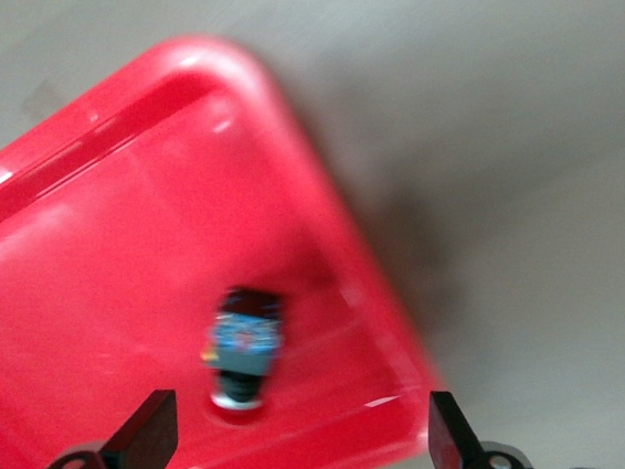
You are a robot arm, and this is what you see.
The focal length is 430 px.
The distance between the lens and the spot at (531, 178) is 8.4 inches.
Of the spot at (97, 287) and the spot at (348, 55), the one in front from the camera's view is the spot at (348, 55).
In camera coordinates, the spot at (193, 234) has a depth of 9.6 inches.
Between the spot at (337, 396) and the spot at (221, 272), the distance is 4.5 inches.
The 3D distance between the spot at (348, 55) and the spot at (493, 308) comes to 6.4 inches.
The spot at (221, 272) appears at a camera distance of 9.9 inches.
